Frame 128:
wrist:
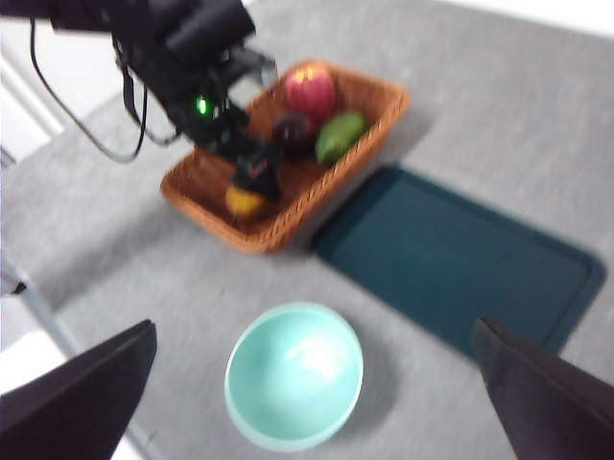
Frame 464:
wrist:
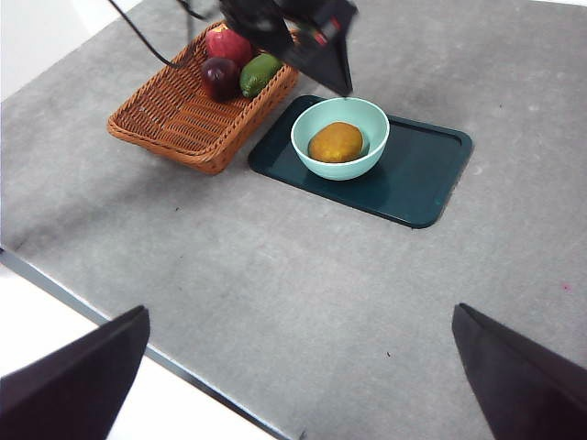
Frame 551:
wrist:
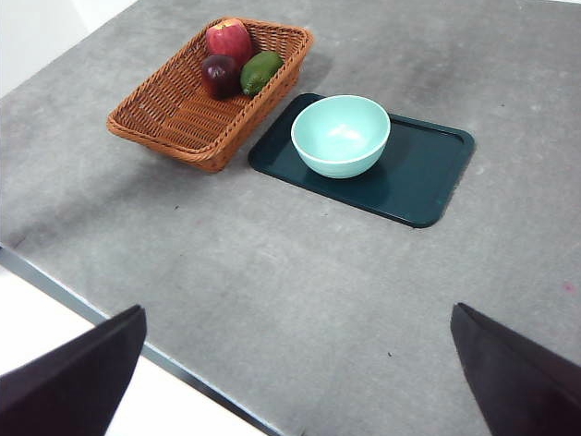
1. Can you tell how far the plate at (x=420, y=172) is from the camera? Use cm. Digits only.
51.5
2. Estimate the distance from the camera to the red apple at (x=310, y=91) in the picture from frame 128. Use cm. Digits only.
56.1
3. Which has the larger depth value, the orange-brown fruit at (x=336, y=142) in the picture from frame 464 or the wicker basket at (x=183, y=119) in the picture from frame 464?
wicker basket
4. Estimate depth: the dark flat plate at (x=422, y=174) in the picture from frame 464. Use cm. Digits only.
51.6
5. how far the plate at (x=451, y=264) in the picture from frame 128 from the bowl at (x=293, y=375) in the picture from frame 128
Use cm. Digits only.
19.8
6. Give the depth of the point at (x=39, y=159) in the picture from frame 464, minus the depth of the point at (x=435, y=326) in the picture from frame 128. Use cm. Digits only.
23.4
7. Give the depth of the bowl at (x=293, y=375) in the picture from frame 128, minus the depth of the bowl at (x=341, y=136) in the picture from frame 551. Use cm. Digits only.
-13.6
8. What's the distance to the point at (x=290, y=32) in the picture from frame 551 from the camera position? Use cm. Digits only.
64.6
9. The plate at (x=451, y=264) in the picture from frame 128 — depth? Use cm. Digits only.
45.2
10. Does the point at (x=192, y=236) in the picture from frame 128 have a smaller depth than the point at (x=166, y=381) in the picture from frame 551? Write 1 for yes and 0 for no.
0
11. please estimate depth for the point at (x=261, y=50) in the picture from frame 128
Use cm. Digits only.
78.1
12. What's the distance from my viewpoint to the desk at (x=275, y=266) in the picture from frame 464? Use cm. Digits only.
47.2
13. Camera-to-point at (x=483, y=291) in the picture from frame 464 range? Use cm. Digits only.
41.7
